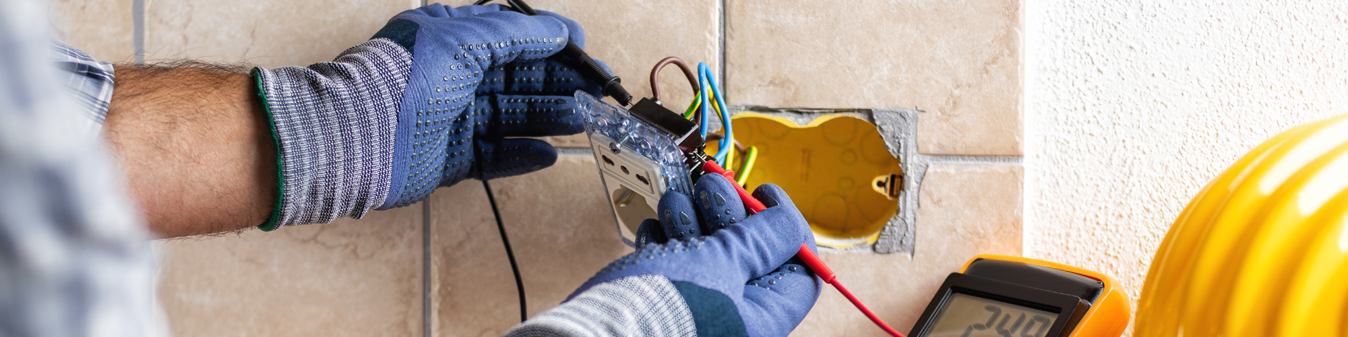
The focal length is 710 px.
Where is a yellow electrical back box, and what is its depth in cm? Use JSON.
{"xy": [825, 172], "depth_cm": 40.0}
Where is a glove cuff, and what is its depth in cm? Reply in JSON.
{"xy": [334, 132], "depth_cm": 30.8}
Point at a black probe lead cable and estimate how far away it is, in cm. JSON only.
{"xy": [508, 252], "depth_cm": 38.6}
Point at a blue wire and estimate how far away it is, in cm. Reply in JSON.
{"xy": [724, 112], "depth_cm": 34.1}
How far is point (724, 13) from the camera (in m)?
0.368
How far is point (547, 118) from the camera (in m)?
0.350
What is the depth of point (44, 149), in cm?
10.3
